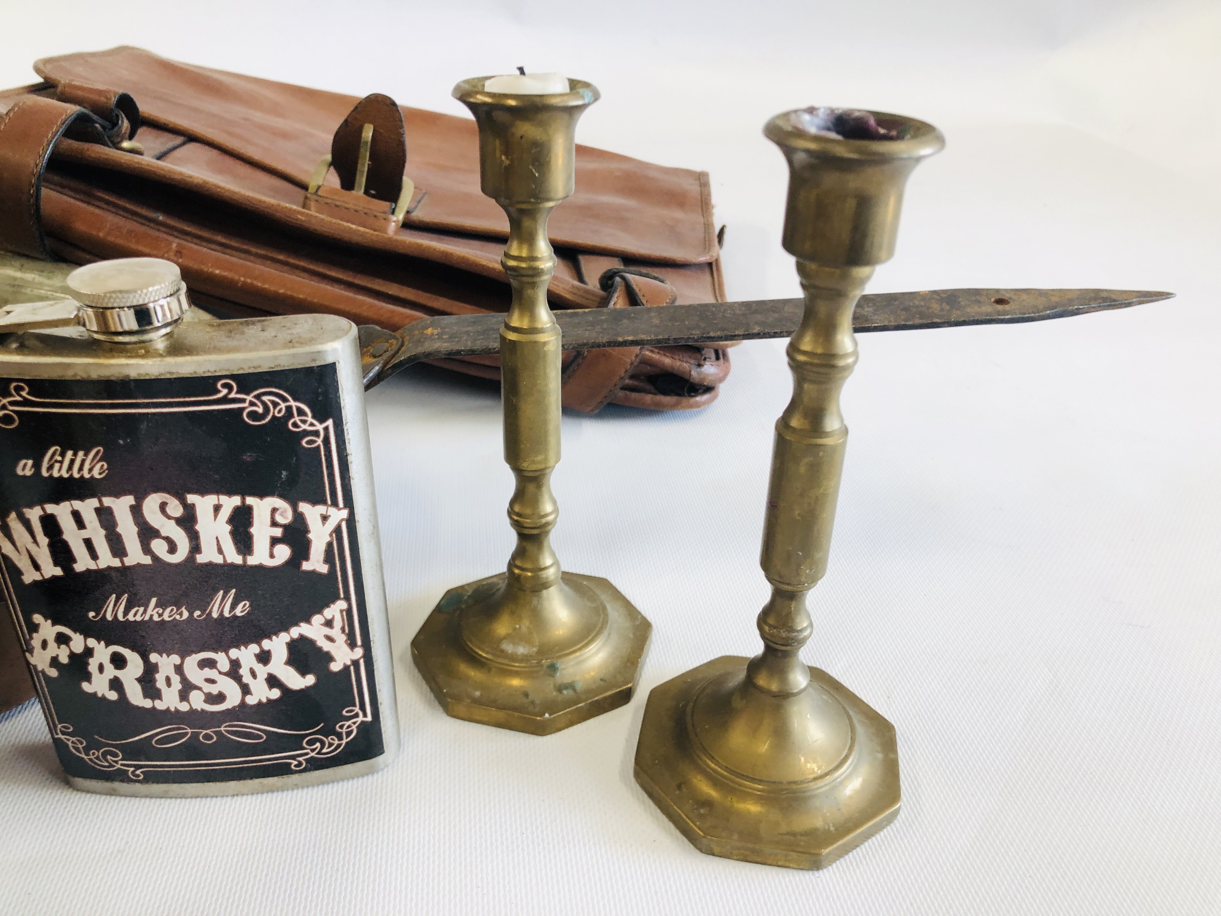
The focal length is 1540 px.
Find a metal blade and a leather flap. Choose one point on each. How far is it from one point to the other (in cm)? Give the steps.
Metal blade: pixel (739, 320), depth ≈ 45.6 cm
Leather flap: pixel (435, 155), depth ≈ 68.7 cm
Offset across the image ≈ 15.0 cm
Depth offset = 68.7 - 45.6 = 23.1 cm
Distance = √(offset across the image² + depth offset²) = √(15.0² + 23.1²) = 27.5 cm
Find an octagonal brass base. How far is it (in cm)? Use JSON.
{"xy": [759, 803], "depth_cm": 37.7}
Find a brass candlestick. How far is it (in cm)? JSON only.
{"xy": [775, 705], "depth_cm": 38.5}
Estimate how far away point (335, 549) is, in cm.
36.9
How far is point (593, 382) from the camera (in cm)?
53.3
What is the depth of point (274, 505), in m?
0.361
